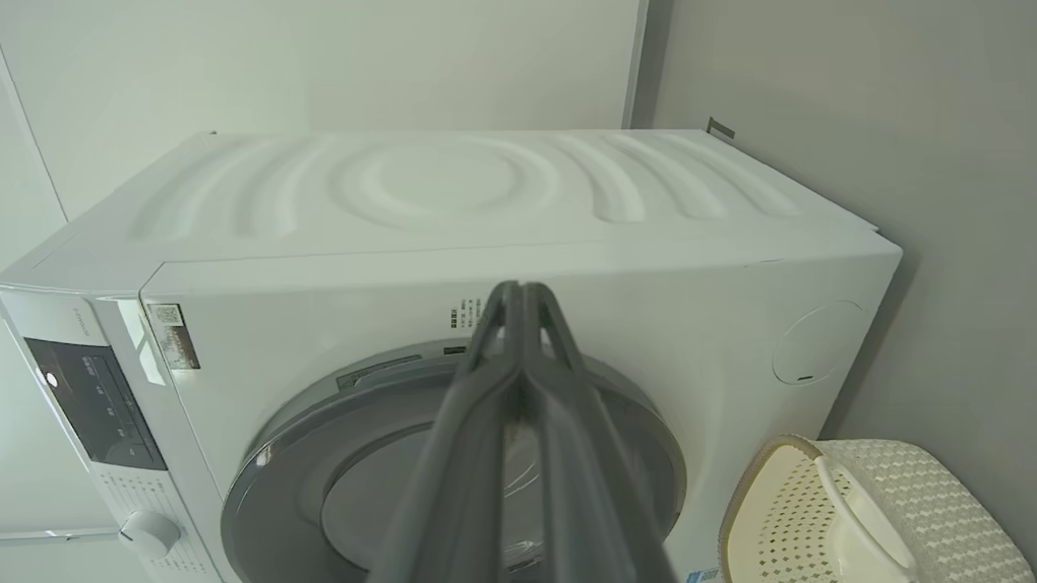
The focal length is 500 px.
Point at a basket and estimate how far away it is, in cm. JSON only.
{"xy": [880, 537], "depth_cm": 39.9}
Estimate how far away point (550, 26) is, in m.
0.927
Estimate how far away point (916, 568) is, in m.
0.367
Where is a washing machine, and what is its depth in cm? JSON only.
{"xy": [464, 201], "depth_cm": 52.7}
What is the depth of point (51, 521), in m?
1.213
